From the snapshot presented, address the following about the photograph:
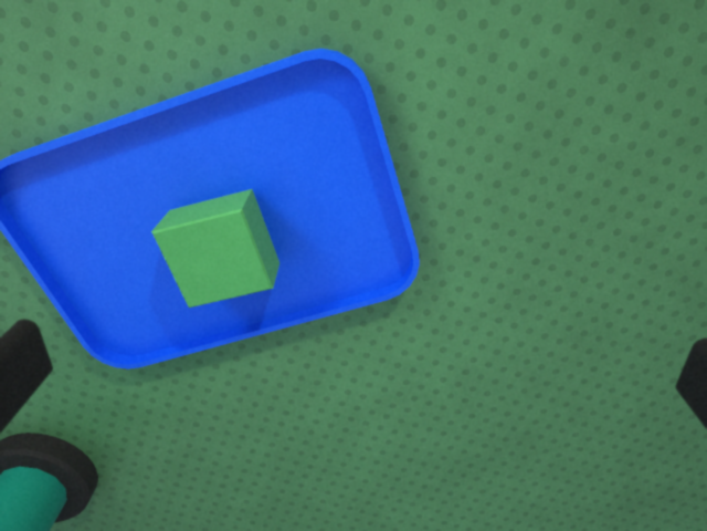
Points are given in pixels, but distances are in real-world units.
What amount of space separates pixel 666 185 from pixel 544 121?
0.09m

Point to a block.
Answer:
(218,249)

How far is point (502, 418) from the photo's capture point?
1.344 feet

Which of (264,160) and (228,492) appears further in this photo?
(228,492)

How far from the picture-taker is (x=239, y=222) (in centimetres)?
28.6

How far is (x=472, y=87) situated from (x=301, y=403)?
0.26 meters

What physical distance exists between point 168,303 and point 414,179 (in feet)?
0.62

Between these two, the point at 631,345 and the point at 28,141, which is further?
the point at 631,345

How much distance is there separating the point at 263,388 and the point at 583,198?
26.8 centimetres

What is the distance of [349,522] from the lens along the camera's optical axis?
1.543ft

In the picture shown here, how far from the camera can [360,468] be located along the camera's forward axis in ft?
1.43

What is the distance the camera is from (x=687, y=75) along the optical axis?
0.29 m

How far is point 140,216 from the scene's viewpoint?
32.3 cm

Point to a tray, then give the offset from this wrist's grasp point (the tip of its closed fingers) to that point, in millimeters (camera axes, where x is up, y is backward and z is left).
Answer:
[200,154], offset (82, -218, 93)

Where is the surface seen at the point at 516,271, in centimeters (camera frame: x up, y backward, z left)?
(-0.4, -34.6, -11.2)

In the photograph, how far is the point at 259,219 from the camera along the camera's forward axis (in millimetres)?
312

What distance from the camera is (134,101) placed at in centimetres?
29.2

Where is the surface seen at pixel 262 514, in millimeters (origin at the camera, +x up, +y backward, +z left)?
(-229, -465, 84)

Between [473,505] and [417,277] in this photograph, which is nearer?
[417,277]
